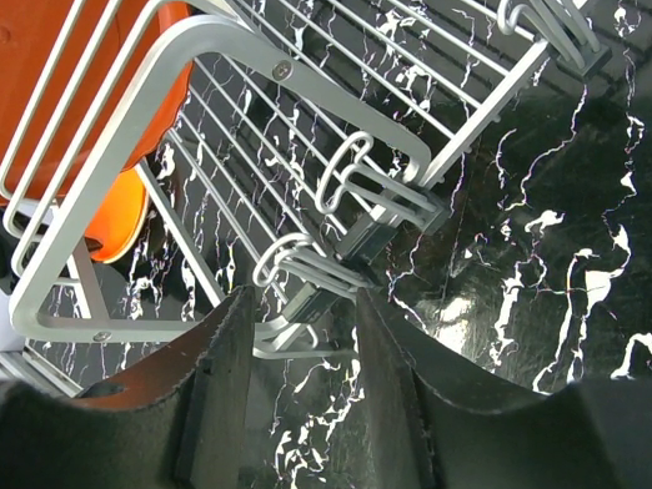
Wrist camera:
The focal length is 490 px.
In the comparison between the spot at (372, 187) and the spot at (60, 150), the closer to the camera is the spot at (60, 150).
When the spot at (202, 411) and the spot at (596, 10) are compared by distance to the camera, the closer is the spot at (202, 411).
From the lens, the spot at (13, 116) is about 24.0cm away.
From the lens, the spot at (265, 455) is about 41.4cm away.
